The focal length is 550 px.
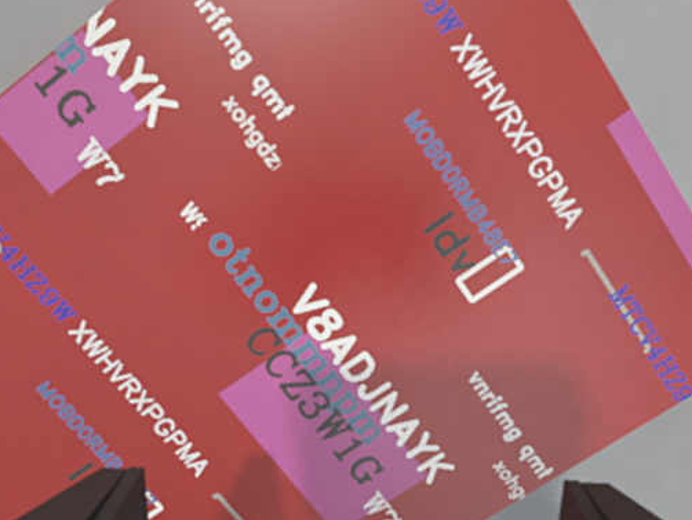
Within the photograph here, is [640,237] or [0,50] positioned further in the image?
[0,50]

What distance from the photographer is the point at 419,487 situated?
5.71 inches

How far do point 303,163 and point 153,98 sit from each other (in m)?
0.04

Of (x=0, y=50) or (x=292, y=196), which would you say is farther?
(x=0, y=50)

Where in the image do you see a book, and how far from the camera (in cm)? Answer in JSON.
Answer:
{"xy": [331, 258], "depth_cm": 13.1}

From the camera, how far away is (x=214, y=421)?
14.1 centimetres

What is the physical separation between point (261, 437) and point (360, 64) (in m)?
0.09

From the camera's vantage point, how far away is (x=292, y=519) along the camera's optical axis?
0.15m

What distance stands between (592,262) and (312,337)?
70mm

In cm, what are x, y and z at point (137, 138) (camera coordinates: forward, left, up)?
(12.5, 4.7, 2.7)

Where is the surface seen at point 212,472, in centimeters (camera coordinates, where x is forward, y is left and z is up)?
(14.4, 3.5, -5.5)

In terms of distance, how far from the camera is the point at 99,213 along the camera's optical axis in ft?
0.42

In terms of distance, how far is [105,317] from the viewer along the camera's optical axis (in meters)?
0.14

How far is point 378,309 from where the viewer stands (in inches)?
5.28

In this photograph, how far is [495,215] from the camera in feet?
0.42

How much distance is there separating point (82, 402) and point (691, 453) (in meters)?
0.19

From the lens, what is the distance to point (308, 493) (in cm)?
14.6

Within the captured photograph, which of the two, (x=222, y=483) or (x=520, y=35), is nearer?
(x=520, y=35)
